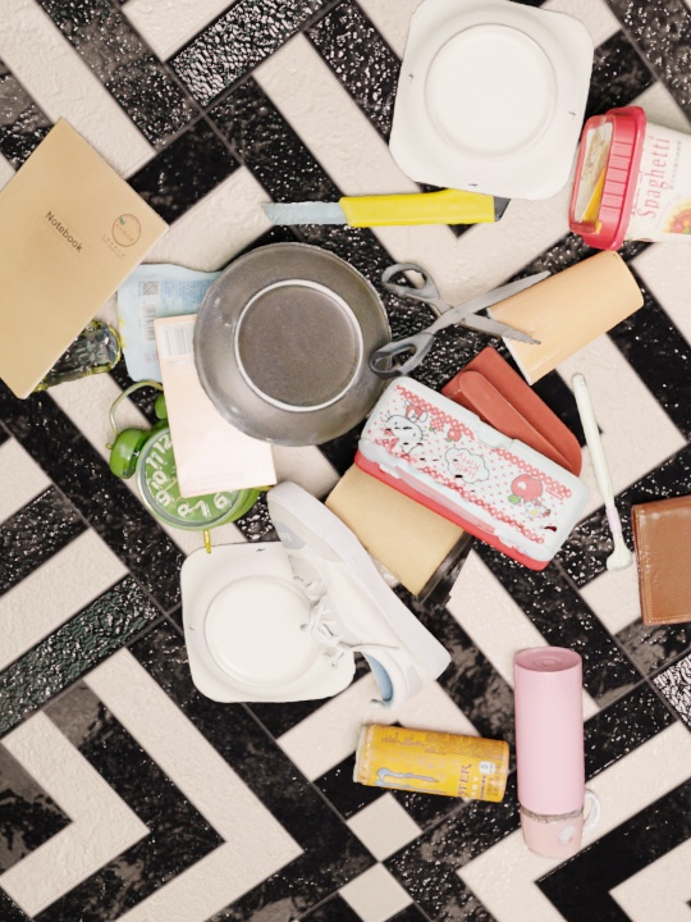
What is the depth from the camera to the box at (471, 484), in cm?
103.4
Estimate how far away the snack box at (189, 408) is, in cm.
102.7
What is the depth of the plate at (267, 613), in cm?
112.5
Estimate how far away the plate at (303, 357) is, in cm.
101.9
